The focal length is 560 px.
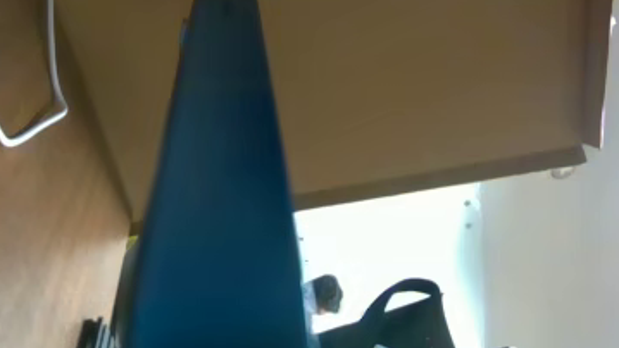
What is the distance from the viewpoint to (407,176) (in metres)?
0.944

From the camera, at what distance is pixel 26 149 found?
58.7cm

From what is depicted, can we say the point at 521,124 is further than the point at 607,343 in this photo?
No

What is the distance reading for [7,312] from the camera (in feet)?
1.544

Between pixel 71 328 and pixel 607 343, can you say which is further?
pixel 607 343

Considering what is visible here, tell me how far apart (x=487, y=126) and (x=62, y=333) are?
2.253 ft

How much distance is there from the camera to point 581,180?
293.9 centimetres

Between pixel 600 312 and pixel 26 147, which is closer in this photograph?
pixel 26 147

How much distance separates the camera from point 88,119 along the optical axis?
2.729ft

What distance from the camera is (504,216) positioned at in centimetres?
304.2

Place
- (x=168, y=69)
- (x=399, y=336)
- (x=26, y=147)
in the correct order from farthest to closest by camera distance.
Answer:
(x=168, y=69)
(x=26, y=147)
(x=399, y=336)

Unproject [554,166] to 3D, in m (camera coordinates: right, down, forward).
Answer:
(0.387, -0.012, 0.962)

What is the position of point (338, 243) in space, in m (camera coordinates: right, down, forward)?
(0.149, 0.383, 3.114)

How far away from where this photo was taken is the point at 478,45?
869mm

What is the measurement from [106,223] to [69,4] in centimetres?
33.2

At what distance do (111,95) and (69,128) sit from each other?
5.76 inches

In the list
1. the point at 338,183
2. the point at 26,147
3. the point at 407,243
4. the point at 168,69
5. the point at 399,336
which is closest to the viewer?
the point at 399,336

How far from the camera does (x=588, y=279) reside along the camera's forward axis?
317.4 cm

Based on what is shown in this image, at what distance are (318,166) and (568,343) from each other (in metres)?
2.974

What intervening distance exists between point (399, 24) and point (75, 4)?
479mm

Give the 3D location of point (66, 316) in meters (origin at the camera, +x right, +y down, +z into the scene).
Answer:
(-0.274, 0.161, 0.597)

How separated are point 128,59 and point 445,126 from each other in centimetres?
50.5

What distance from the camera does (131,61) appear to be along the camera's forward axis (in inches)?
33.27
